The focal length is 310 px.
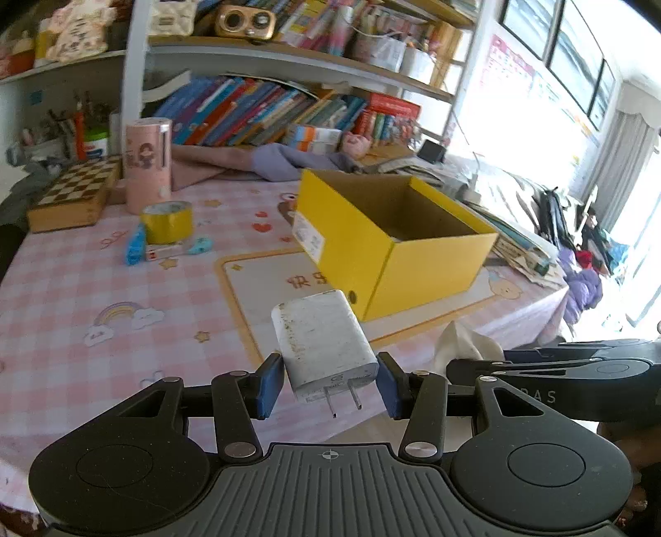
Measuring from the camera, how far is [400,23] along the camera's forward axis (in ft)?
2.27

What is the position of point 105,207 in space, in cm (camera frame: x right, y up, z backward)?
(-43.9, 15.0, -46.6)

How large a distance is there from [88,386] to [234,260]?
0.27 metres

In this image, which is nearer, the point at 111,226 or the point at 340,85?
the point at 111,226

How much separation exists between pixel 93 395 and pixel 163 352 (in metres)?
0.09

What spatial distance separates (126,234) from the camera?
42.2 cm

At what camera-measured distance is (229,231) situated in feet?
1.60

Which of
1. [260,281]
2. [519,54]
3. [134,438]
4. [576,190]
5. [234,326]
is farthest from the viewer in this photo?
[576,190]

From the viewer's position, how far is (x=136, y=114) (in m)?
0.50

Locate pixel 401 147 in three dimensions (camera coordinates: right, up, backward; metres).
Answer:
(0.216, 0.428, -0.876)

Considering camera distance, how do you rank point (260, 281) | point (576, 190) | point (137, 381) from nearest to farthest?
point (137, 381) < point (260, 281) < point (576, 190)

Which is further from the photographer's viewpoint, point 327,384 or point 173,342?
point 173,342

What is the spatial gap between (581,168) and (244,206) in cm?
330.8

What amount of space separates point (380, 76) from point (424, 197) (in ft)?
1.80

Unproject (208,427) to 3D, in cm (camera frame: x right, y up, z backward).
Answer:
(-11.1, -12.8, -24.1)

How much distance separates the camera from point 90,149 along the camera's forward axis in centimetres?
53.1

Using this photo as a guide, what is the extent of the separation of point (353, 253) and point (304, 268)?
100mm

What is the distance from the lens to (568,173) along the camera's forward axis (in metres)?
2.10

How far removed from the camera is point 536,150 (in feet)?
5.50

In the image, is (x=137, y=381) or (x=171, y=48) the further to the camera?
(x=171, y=48)

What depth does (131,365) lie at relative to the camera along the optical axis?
258 mm

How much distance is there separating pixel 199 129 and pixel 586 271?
197.8cm

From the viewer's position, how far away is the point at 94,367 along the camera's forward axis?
0.24m
